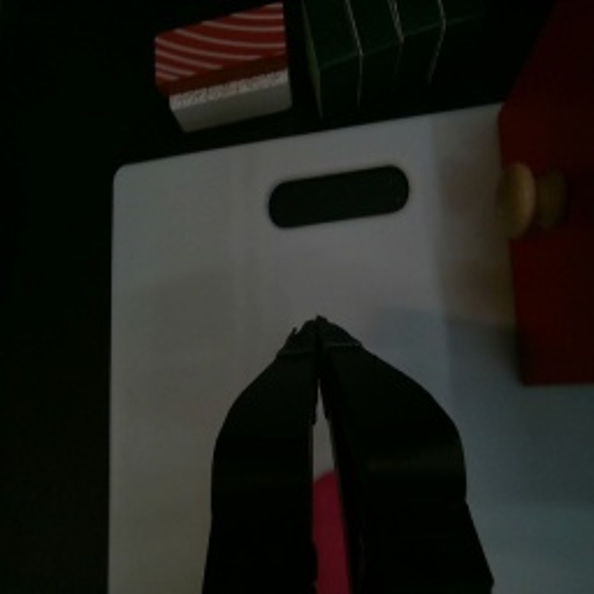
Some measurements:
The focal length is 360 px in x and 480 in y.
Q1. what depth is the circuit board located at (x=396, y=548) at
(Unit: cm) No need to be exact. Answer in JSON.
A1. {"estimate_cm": null}

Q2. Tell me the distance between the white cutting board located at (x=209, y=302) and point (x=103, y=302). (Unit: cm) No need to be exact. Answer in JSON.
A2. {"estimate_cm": 7}

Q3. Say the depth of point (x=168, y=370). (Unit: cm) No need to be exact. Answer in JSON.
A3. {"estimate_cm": 21}

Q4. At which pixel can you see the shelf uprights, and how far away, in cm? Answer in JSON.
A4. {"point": null, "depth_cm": null}

